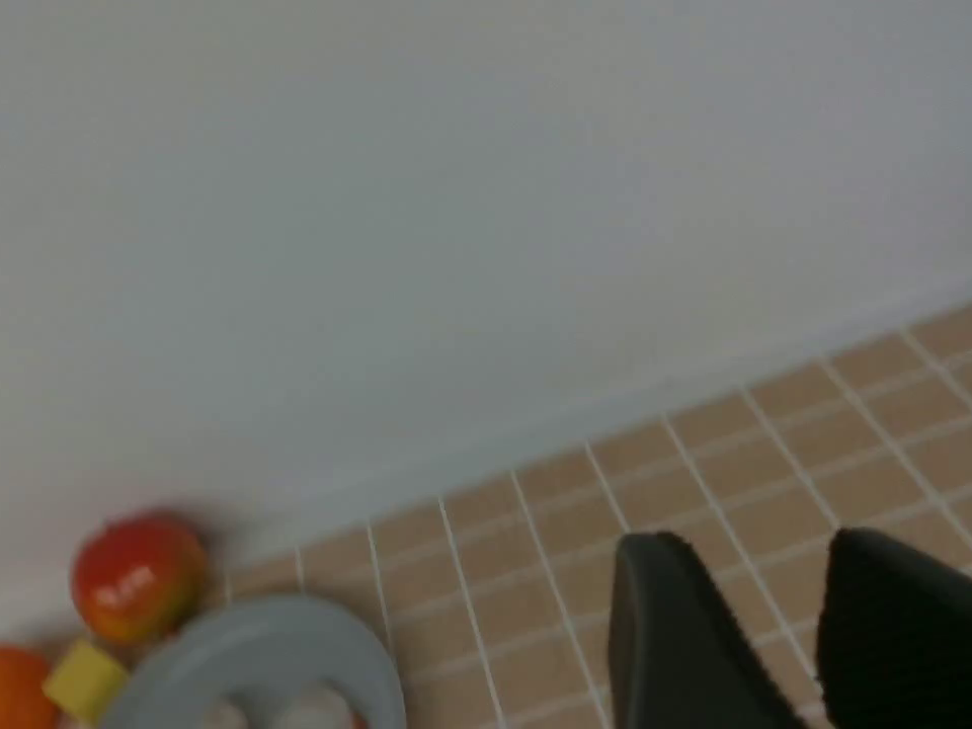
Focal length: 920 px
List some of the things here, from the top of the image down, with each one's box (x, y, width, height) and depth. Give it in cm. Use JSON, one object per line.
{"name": "red apple", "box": [71, 510, 138, 135], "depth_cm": 53.1}
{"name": "gray plate", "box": [100, 595, 306, 134], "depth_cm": 53.2}
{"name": "yellow block", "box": [44, 640, 85, 87], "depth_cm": 52.4}

